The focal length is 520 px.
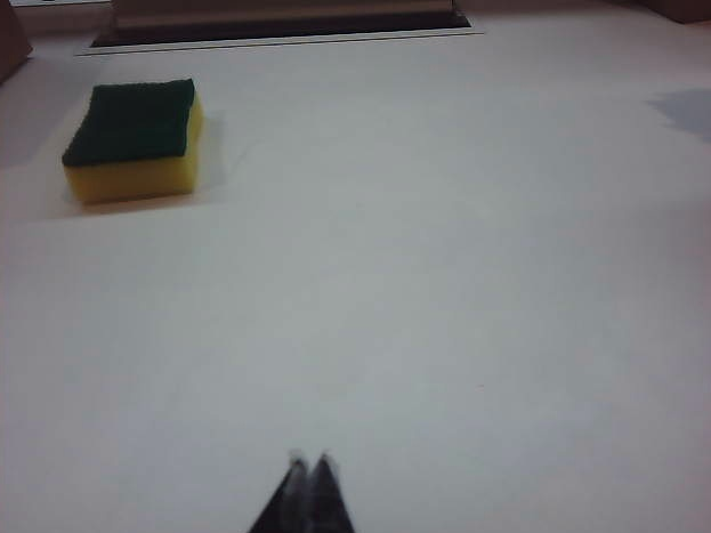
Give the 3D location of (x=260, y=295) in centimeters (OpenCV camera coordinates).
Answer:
(-4.8, 1.4, 26.2)

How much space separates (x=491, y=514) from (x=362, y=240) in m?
0.155

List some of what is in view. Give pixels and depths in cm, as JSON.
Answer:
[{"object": "sponge", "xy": [132, 140], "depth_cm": 32.0}]

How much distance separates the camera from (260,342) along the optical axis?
24.0 centimetres

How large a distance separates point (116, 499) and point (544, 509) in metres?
0.153

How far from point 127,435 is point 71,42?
0.470 metres

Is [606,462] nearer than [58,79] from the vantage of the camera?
Yes

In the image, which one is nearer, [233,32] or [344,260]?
[344,260]

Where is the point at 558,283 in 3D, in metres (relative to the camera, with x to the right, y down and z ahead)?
(0.103, 0.009, 0.263)

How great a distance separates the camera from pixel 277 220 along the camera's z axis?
1.006 ft

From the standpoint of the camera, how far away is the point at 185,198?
12.81 inches

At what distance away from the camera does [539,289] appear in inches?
10.25

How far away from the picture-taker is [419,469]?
0.639 feet

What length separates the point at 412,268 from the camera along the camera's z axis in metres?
0.273

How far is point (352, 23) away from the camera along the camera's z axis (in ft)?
1.798

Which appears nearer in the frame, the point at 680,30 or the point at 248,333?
the point at 248,333

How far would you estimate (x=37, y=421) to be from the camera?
0.703 feet

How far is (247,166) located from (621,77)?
1.064 feet
